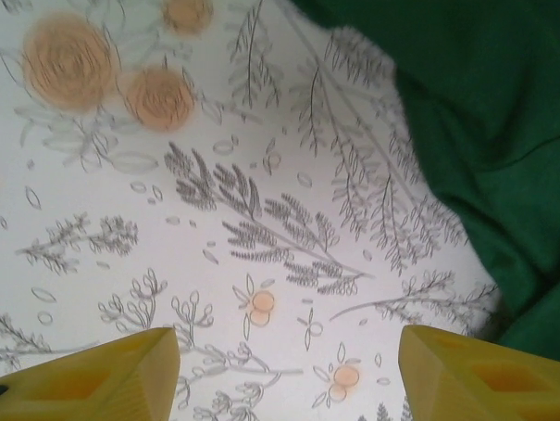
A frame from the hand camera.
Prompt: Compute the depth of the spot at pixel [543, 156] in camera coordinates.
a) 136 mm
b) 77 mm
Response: a) 136 mm

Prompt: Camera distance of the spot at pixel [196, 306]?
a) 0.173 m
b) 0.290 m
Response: a) 0.173 m

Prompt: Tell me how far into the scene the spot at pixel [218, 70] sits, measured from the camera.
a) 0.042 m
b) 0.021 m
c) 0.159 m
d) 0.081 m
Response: c) 0.159 m

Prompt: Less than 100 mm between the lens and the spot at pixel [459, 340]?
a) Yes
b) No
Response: a) Yes

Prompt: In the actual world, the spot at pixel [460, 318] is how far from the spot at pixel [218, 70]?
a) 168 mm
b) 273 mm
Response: a) 168 mm

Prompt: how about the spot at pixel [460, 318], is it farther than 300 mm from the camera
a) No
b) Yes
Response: a) No

